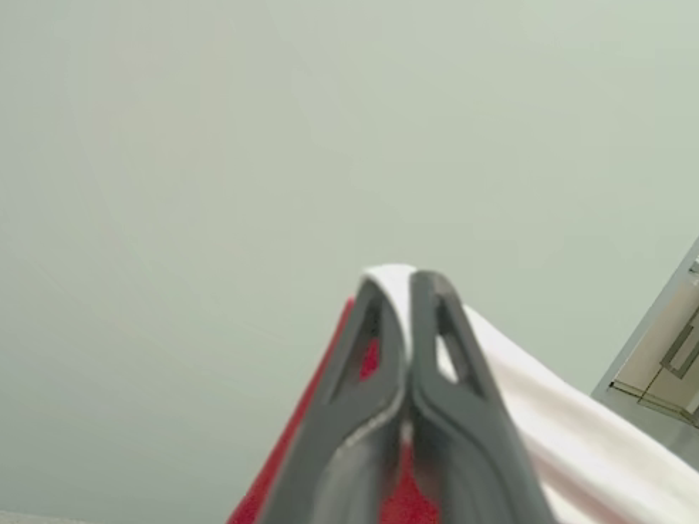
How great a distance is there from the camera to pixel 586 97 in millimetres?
804

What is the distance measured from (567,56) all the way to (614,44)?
0.216ft

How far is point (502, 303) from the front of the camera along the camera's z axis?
2.904ft

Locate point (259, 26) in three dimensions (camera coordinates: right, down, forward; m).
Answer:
(-0.082, -0.218, 0.644)

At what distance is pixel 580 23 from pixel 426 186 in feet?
0.821

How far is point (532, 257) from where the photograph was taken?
2.872 feet

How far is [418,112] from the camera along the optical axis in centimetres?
73.6

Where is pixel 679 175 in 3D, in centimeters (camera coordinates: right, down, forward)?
(44.4, -11.6, 91.0)

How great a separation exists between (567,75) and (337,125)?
0.926 feet

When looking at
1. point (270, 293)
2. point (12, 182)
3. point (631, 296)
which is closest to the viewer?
point (12, 182)

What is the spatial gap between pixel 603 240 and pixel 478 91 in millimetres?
296

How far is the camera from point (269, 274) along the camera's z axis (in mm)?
750

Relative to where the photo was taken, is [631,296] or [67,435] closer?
[67,435]

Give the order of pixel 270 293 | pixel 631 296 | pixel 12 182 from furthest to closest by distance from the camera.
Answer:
pixel 631 296 → pixel 270 293 → pixel 12 182

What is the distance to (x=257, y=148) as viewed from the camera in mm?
690

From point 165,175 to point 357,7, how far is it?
244 millimetres

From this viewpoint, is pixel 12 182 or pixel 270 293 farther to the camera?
pixel 270 293

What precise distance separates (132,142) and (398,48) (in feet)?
0.901

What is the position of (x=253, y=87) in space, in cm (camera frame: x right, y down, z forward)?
(-8.9, -16.6, 66.5)

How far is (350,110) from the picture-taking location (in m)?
0.707

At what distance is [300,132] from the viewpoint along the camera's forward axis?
2.293 feet

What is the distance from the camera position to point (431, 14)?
2.284ft
